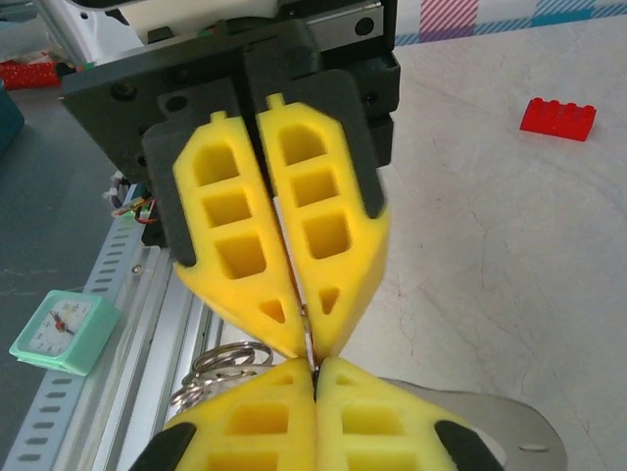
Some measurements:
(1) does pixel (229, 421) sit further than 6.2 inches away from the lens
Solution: No
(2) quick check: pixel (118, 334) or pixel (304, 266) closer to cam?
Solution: pixel (304, 266)
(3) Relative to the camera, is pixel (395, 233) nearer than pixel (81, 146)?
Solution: Yes
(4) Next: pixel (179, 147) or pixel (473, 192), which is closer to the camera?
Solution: pixel (179, 147)
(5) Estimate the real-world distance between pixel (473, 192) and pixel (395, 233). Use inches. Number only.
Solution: 3.6
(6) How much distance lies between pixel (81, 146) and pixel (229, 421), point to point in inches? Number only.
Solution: 22.8
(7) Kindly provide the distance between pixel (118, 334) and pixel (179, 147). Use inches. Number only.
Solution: 11.7
